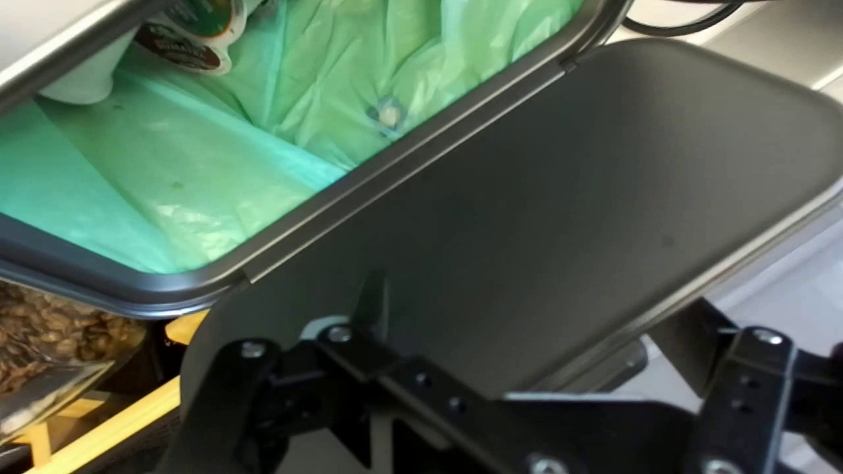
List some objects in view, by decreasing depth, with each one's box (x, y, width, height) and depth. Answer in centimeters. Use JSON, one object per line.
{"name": "black cable", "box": [622, 1, 122, 37], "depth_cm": 44.4}
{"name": "green plastic bag", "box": [0, 0, 581, 273], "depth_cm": 23.7}

